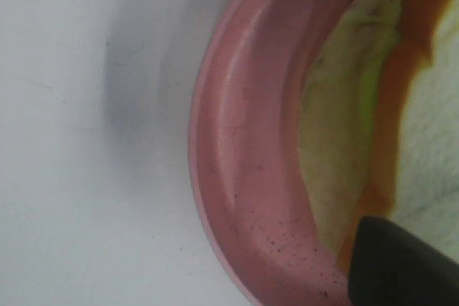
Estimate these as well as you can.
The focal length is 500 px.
- gripper has to go left to reach the pink plate @ (x=247, y=153)?
- No
- Checking alignment with the sandwich @ (x=454, y=82): does the arm go left or right?
- Right
- How far forward, along the gripper's axis, is the sandwich @ (x=454, y=82) from the tips of the jaws?
- 2.7 in
- Along the gripper's pointing direction, would the pink plate @ (x=247, y=153) lie beyond a 6.7 in advance?
- No
